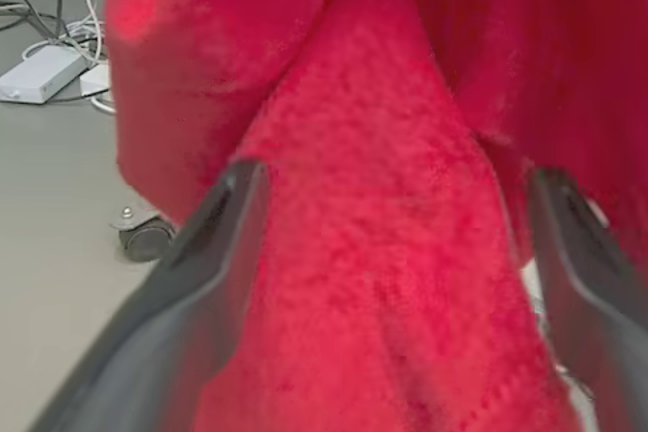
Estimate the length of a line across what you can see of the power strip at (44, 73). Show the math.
Physical span: about 17.0 cm
Endpoints: (4, 102), (76, 51)
Span in the image = sqrt((76 - 4)^2 + (102 - 51)^2) = 88 px
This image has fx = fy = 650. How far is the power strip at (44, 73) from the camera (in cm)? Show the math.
Depth = focal length * physical span / span in the image = 650 * 17.0 / 88 = 125.6 cm
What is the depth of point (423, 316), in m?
0.092
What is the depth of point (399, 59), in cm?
9.2
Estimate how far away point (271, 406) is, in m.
0.092
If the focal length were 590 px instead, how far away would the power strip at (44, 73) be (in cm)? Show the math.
Depth = focal length * physical span / span in the image = 590 * 17.0 / 88 = 114.0 cm
